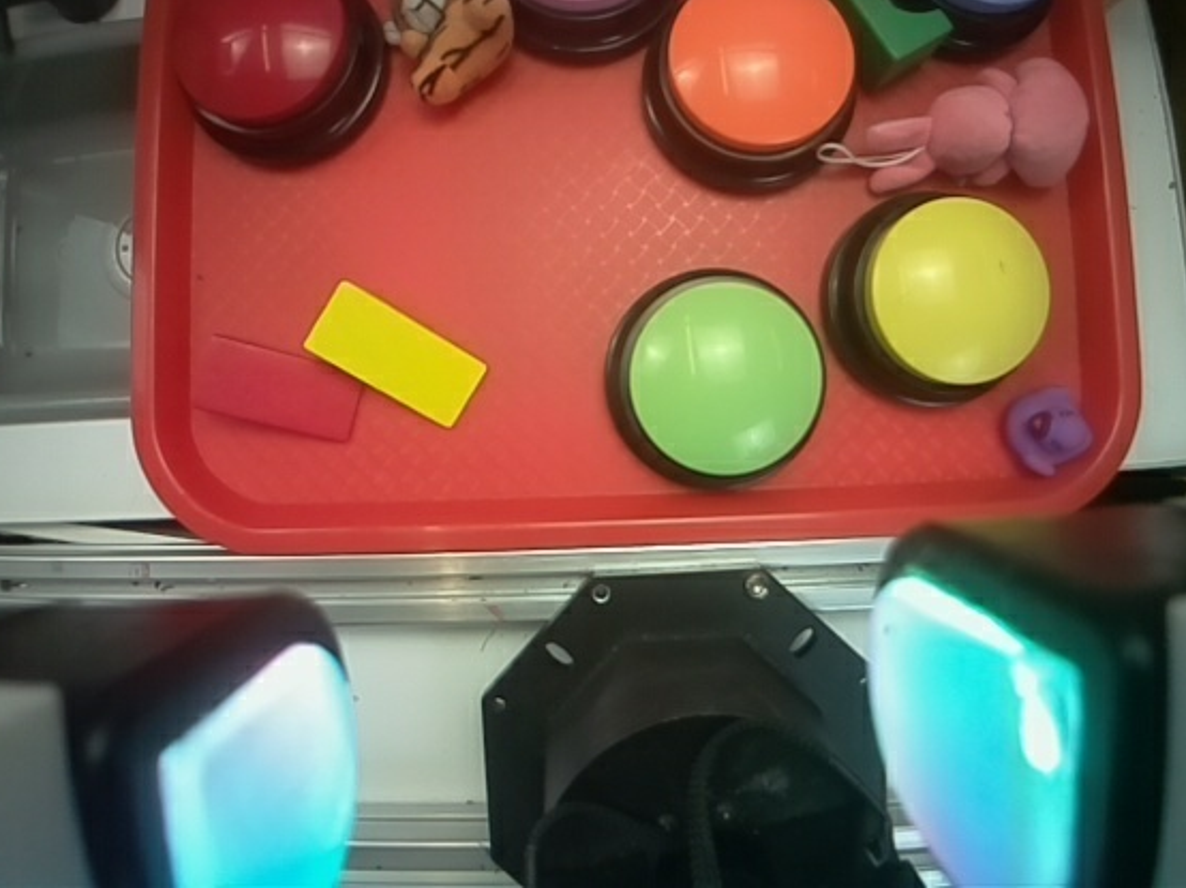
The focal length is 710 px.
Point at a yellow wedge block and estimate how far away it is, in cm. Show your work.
Position in the image: (365, 337)
Edges: (323, 313), (467, 399)
Span in pixels = sqrt((467 - 323)^2 + (399 - 313)^2) = 168 px
Real span: about 6.3 cm
Distance = focal length * real span / span in pixels = 710 * 6.3 / 168 = 26.6 cm
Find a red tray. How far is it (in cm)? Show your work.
Position in the image: (512, 219)
Edges: (138, 207), (1124, 207)
Span in pixels = 1124 - 138 = 986 px
Real span: about 40.3 cm
Distance = focal length * real span / span in pixels = 710 * 40.3 / 986 = 29.0 cm
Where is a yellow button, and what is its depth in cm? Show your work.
Position in the image: (960, 294)
Edges: (958, 197), (958, 384)
Span in pixels = 384 - 197 = 187 px
Real span: about 7.0 cm
Distance = focal length * real span / span in pixels = 710 * 7.0 / 187 = 26.6 cm
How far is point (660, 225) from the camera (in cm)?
29.0
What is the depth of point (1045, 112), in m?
0.272
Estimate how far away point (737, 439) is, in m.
0.254
